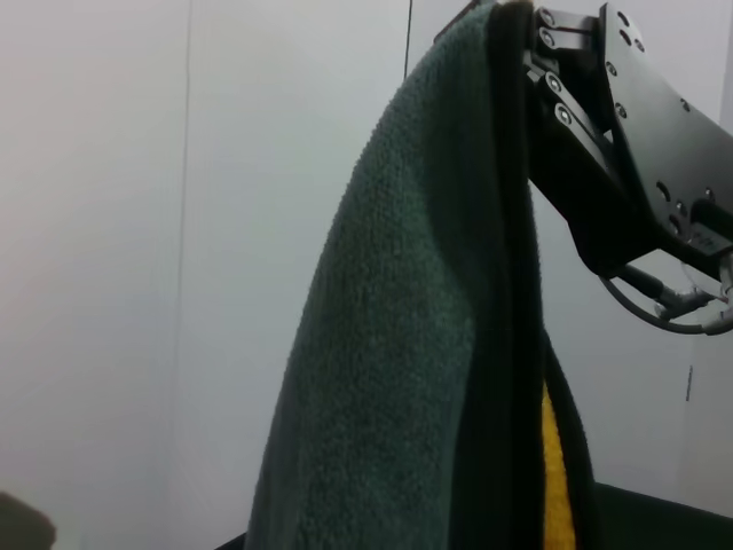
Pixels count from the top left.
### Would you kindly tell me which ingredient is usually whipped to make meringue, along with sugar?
Egg whites

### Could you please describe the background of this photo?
The background is a plain, pale wall or set of panels with thin vertical lines.

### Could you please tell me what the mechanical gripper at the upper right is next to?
A dark green cloth

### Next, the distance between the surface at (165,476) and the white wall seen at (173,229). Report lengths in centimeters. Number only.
21.5

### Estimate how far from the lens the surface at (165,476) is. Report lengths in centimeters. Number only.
61.1

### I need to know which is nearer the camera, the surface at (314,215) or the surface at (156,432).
surface at (156,432)

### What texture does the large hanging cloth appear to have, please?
Soft and fuzzy

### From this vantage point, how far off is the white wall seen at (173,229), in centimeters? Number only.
58.9

